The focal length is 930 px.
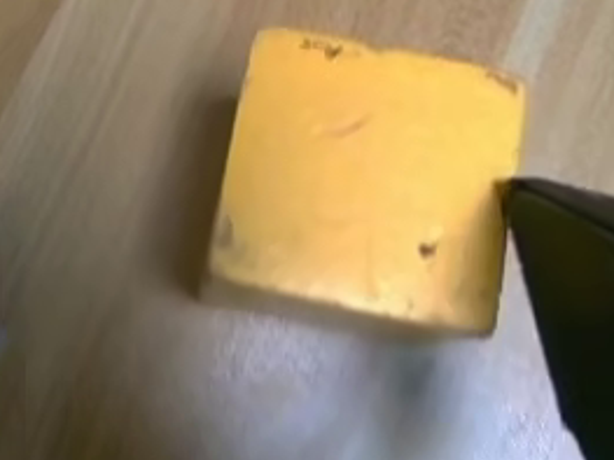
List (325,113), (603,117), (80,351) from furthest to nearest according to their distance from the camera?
(603,117) → (80,351) → (325,113)

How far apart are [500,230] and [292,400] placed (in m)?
0.050

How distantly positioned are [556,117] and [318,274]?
0.239 ft

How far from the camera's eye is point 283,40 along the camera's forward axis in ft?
0.437

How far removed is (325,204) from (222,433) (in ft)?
0.168

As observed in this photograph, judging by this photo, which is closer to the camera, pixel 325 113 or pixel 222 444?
pixel 325 113

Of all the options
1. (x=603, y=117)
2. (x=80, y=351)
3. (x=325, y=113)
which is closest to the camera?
(x=325, y=113)

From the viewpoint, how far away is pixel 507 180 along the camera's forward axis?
135mm

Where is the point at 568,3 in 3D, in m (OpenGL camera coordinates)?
(0.049, 0.043, -0.185)

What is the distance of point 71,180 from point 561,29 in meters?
0.097

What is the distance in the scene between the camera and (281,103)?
13.2cm

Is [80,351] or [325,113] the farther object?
[80,351]

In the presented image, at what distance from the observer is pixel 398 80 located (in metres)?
0.135

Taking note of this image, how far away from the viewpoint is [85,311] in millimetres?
160

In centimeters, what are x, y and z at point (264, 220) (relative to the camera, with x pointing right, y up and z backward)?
(-0.6, 0.1, -12.8)

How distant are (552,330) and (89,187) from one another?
84mm

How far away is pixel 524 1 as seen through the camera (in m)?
0.183

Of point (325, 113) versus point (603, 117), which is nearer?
point (325, 113)

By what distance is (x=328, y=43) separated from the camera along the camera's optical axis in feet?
0.440

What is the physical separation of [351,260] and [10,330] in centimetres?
6.5

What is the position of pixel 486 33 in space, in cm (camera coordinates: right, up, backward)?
(3.3, 3.7, -18.1)

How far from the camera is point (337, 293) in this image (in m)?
0.128

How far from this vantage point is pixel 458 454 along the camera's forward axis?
0.165 meters
